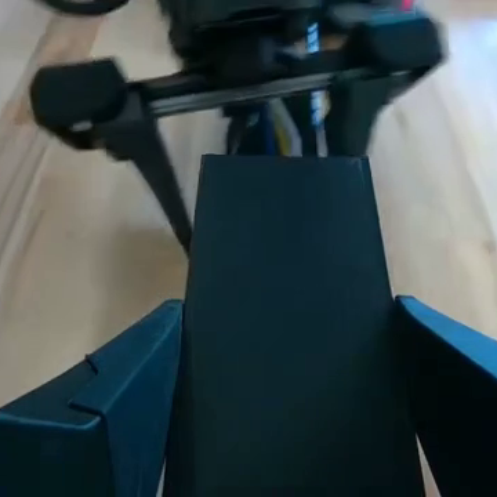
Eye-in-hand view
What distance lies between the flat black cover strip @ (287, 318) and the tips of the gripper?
1.4 cm
